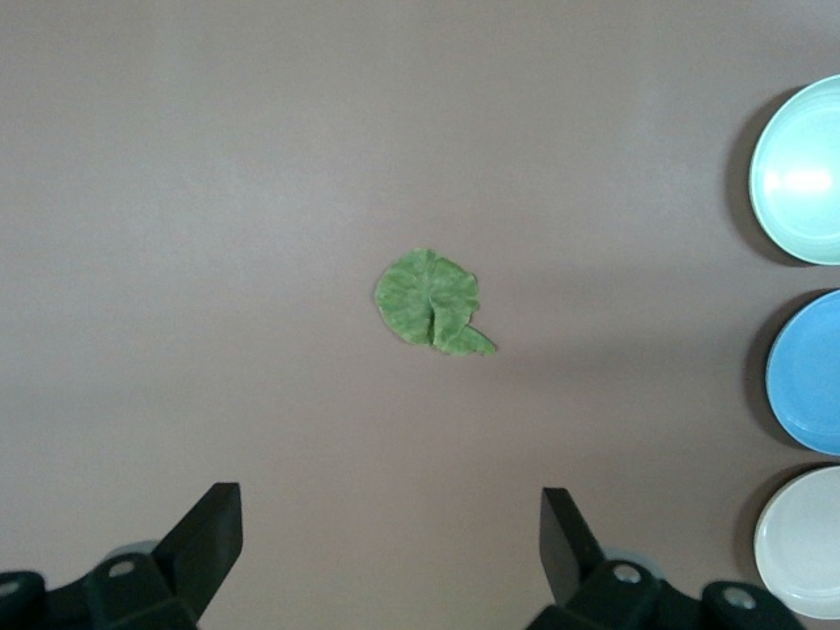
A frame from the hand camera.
> Please say distance from gripper finger tip until the crinkled dull-green lettuce leaf. (in cm)
42.7 centimeters
